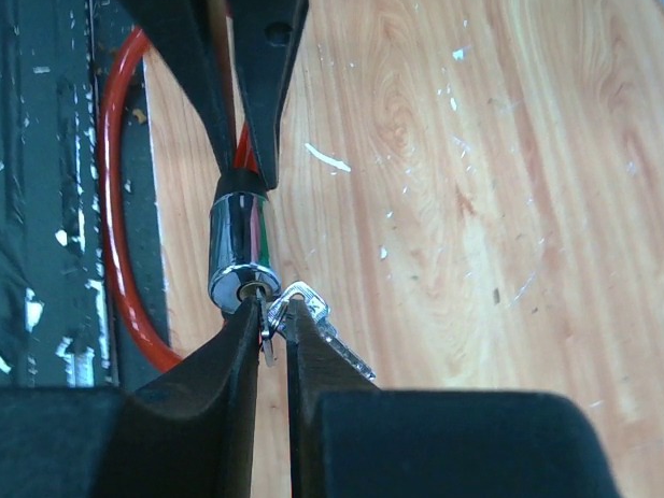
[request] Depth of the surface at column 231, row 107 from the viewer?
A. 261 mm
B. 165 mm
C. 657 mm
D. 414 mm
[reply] B. 165 mm
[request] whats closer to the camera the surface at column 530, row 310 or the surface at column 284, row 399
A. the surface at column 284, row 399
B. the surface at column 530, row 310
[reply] A. the surface at column 284, row 399
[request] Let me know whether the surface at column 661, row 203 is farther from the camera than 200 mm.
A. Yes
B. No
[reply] A. Yes
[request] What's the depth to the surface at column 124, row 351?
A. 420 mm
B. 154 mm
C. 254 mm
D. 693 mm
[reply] C. 254 mm
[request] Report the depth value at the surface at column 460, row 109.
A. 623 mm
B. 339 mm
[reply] B. 339 mm
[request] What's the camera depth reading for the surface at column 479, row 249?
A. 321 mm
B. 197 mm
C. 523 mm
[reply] A. 321 mm
